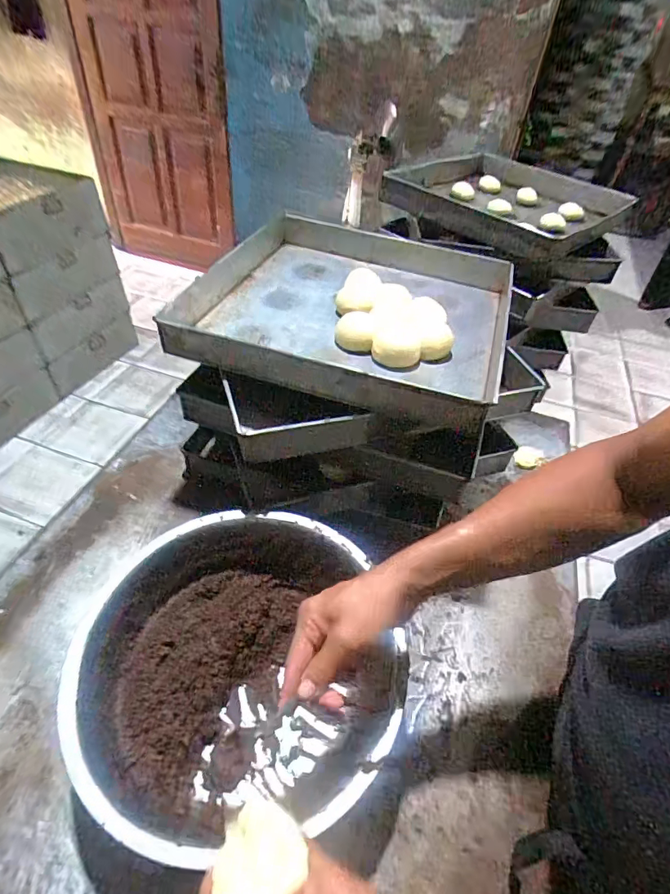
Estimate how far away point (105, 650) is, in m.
0.475
